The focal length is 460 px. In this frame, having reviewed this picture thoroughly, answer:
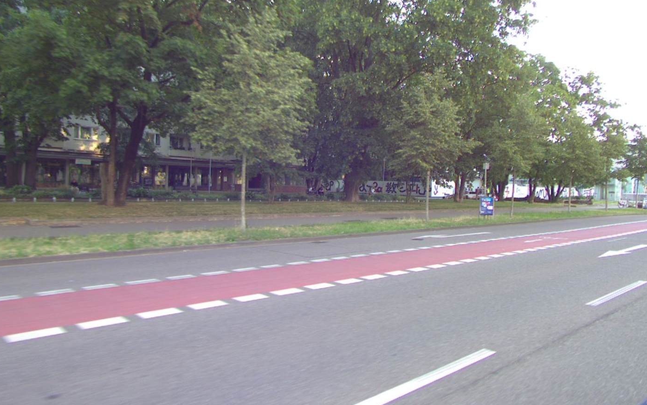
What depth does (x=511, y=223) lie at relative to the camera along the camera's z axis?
24.1 m

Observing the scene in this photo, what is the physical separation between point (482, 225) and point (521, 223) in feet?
9.79

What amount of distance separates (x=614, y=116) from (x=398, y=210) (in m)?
33.1

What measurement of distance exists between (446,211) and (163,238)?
70.5 feet

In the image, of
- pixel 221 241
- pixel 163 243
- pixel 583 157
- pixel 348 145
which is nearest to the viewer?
pixel 163 243

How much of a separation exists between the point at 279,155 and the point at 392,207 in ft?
49.1

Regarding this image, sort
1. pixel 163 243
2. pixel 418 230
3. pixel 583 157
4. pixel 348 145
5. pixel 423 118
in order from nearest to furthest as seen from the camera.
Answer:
pixel 163 243 < pixel 418 230 < pixel 423 118 < pixel 348 145 < pixel 583 157

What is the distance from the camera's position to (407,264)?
9903 millimetres

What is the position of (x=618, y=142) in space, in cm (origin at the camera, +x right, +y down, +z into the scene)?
(2423, -479, 4115)

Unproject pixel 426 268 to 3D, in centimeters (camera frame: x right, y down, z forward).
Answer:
(199, 123, 935)

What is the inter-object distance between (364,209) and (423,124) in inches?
241

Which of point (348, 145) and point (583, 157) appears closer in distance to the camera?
point (348, 145)

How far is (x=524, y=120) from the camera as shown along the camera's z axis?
27.5m

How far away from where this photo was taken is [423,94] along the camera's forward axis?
21398mm

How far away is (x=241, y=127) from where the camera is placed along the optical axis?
13.8 m

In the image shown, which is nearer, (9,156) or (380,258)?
(380,258)

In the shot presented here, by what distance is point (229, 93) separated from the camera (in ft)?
46.1

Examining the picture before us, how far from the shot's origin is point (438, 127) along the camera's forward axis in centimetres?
2102

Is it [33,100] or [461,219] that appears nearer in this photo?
[33,100]

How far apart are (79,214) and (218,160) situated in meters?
45.7

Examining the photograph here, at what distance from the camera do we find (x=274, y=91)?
44.4 feet

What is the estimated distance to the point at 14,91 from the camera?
61.7 feet

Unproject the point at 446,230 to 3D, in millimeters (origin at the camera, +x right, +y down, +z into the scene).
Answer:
(4742, 1054, 18795)
